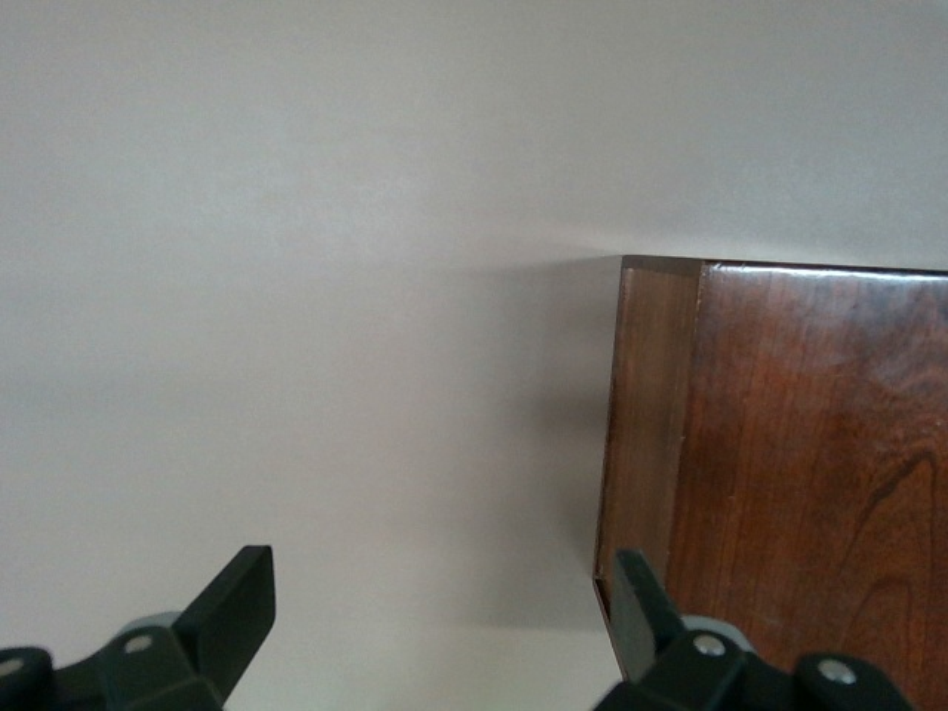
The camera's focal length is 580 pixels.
Would the gripper still be short of the box at [802, 459] after advancing 50 centimetres in the direction it points?
no
Find the left/right offset of the box at [802, 459] relative to the tips of the gripper. Measure in centimetres. Positive means right.
22.0
